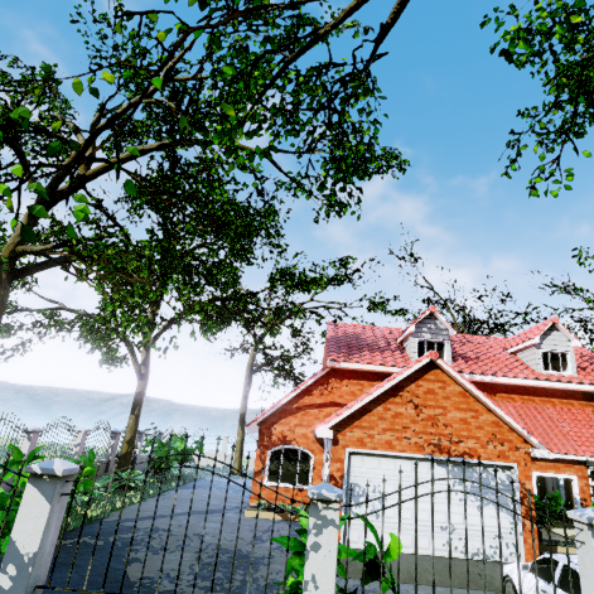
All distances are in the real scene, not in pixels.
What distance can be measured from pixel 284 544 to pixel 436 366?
810 cm

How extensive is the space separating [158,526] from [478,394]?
11093mm

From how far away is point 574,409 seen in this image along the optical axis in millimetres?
17898

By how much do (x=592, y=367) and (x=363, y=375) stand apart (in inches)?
469

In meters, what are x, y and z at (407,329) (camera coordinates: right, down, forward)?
(5.49, 1.58, 19.41)

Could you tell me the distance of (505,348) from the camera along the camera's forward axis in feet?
71.5

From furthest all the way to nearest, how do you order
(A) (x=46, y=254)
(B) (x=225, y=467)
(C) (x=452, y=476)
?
1. (B) (x=225, y=467)
2. (C) (x=452, y=476)
3. (A) (x=46, y=254)

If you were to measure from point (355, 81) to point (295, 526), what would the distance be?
588 inches

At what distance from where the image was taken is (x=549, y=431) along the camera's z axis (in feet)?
53.5

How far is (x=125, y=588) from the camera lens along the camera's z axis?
28.2 ft

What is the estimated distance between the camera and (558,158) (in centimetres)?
612

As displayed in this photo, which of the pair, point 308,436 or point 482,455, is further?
point 308,436

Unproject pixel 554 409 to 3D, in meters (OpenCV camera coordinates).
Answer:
(11.75, 5.08, 17.77)

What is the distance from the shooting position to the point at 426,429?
1229cm

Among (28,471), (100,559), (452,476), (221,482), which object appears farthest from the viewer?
(221,482)

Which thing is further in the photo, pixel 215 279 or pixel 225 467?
pixel 225 467

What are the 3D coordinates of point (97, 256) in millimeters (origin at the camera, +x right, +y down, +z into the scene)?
(-5228, -1095, 11086)

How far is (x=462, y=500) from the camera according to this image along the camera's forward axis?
1175 cm

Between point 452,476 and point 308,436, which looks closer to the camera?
point 452,476

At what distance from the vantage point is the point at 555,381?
1836 centimetres

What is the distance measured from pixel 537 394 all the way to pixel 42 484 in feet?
64.1

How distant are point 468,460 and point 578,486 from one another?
6.94m

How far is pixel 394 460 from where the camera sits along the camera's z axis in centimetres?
1215
